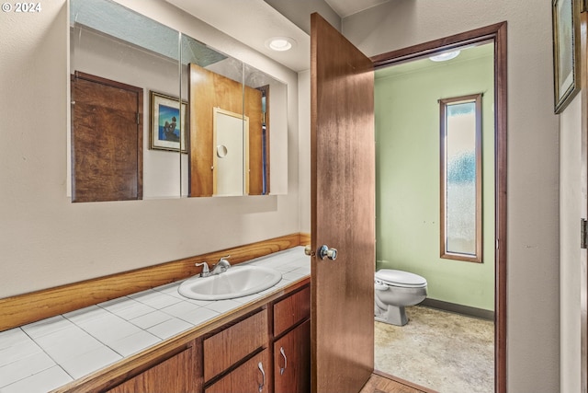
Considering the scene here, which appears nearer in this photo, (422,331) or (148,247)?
(148,247)

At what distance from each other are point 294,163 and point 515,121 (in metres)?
1.41

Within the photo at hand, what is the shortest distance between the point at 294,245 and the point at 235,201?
27.5 inches

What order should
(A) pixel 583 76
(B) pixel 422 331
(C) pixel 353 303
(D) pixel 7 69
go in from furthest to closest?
1. (B) pixel 422 331
2. (C) pixel 353 303
3. (D) pixel 7 69
4. (A) pixel 583 76

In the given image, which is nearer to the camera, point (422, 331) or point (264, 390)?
point (264, 390)

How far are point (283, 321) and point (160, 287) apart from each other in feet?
2.00

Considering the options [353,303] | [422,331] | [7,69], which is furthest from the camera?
[422,331]

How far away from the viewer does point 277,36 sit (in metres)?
1.77

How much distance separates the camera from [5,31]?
3.37 feet

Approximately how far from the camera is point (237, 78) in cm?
182

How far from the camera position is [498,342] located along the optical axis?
4.90 feet

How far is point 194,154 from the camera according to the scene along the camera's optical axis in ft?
5.16

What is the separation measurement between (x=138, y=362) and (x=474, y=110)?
3.04 metres

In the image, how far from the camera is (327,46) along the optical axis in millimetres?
1399

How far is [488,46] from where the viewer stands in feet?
7.88

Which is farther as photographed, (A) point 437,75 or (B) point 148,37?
(A) point 437,75

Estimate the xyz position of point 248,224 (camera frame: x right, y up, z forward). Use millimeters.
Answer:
(-295, -179, 1946)

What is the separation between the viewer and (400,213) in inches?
120

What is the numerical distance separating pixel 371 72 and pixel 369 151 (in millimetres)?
491

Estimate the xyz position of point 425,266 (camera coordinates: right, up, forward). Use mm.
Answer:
(1298, -687, 2951)

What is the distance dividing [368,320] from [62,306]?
157 centimetres

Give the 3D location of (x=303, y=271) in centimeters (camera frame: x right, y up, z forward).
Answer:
(6, -42, 171)

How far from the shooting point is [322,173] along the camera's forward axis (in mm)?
1377
